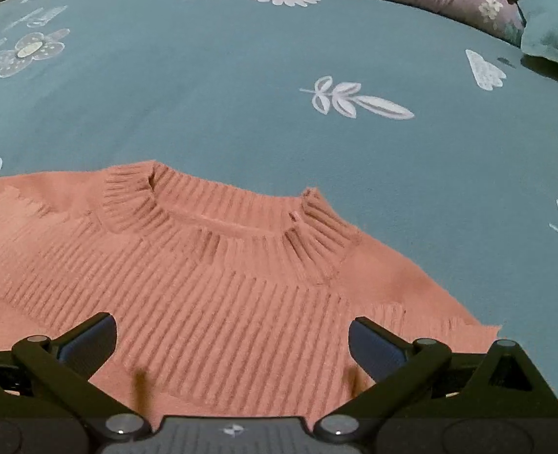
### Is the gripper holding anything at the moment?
No, its two fingers are open and don't appear to be gripping anything.

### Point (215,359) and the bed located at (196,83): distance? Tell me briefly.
Between point (215,359) and the bed located at (196,83), the distance is 31 centimetres.

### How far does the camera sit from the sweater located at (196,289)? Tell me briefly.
Seen from the camera, the sweater located at (196,289) lies at a depth of 22 centimetres.

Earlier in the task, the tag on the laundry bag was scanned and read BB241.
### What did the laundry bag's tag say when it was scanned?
The laundry bag's tag read BB241.

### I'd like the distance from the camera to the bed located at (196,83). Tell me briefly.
In camera coordinates, the bed located at (196,83) has a depth of 38 centimetres.

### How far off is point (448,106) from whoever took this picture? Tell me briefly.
The distance between the lens and point (448,106) is 39 centimetres.

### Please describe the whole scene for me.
A ribbed, salmon-coloured garment lies spread out on blue-green fabric decorated with pale leaf and flower shapes. A dark gripper with two open fingers reaches in from the bottom edge, and some other patterned fabric shows at the top right.

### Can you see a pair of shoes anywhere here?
No, no shoes are visible.

